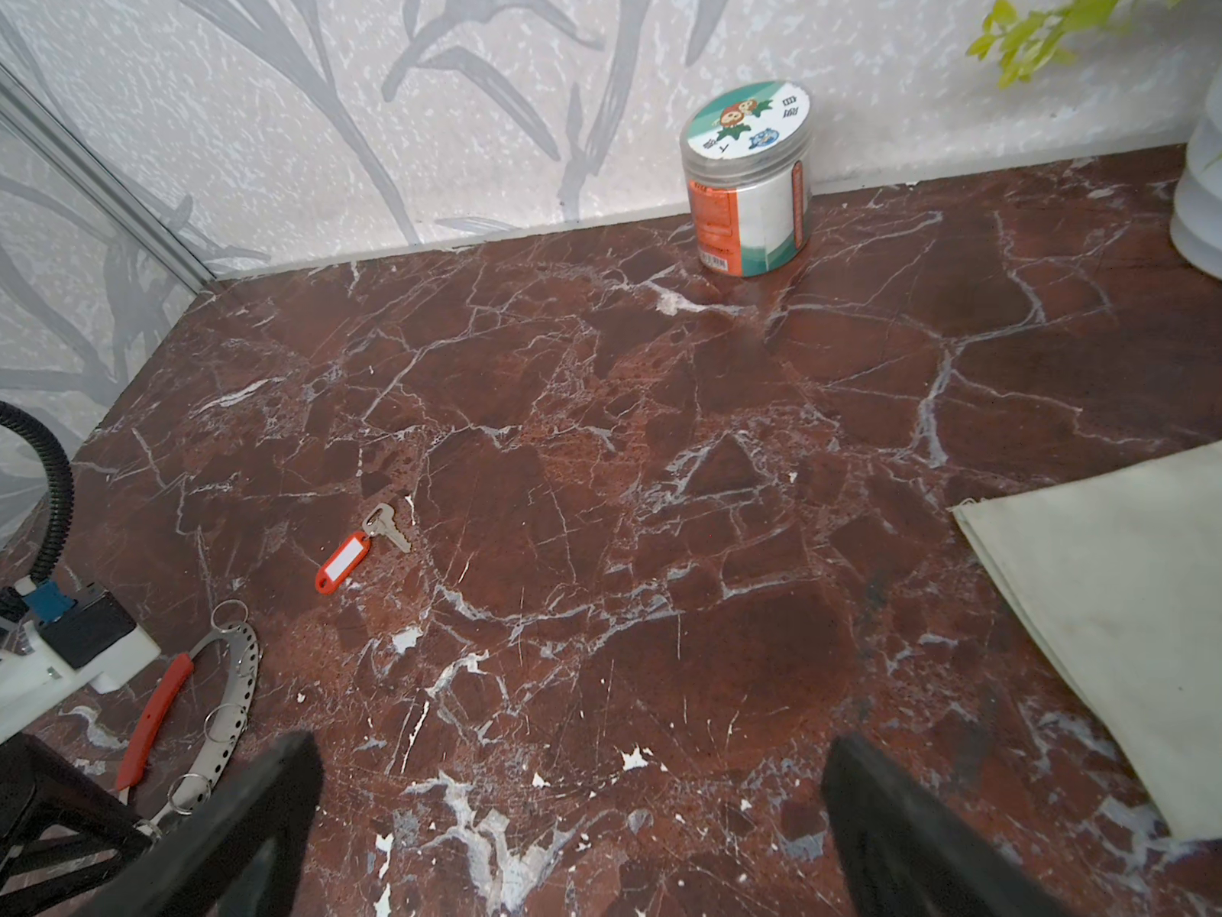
Q: Starting at the jar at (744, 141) in the picture, which horizontal direction leads away from the key tag at (351, 552), right or left?
A: right
Q: Which of the jar or the key tag at (351, 552) has the larger y coordinate if y increases upward in the image?
A: the jar
Q: Should I tell a person facing the camera to turn to their left from the key tag at (351, 552) to find the jar?
A: yes
